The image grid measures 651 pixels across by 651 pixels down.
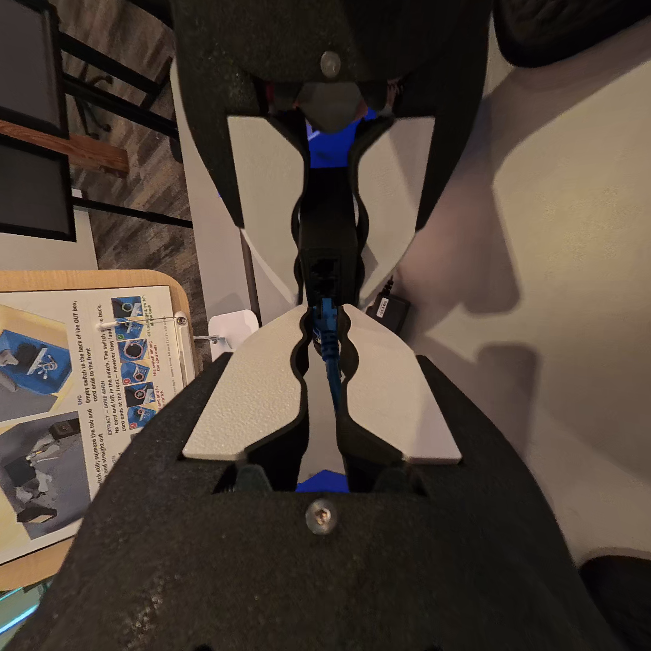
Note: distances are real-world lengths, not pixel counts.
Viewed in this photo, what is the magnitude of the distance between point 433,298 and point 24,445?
0.48 metres

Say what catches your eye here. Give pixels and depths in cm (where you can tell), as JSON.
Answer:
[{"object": "white counter", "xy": [563, 246], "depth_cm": 23.5}, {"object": "blue ethernet cord", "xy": [328, 347]}]

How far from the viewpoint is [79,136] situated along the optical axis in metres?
2.23

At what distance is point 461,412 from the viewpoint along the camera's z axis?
75 millimetres

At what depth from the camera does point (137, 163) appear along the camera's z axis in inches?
93.47

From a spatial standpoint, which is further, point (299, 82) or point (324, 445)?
point (324, 445)

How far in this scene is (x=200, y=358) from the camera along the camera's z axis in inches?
80.57

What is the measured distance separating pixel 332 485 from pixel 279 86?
40.7 centimetres

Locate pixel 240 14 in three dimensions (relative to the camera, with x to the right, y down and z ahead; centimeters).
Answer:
(-2.3, -8.4, 7.4)

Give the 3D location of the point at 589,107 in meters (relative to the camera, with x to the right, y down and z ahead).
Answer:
(0.211, -0.174, 0.219)

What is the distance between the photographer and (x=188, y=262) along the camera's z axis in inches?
78.69

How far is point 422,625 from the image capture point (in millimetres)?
38

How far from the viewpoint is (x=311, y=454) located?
44.0 cm

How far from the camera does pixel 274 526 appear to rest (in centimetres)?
4.8

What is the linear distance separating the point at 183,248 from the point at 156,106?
1.12 metres

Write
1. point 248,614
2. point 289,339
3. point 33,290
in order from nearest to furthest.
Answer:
point 248,614 < point 289,339 < point 33,290

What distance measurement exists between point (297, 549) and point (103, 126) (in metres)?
3.86

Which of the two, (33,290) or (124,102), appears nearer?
(33,290)
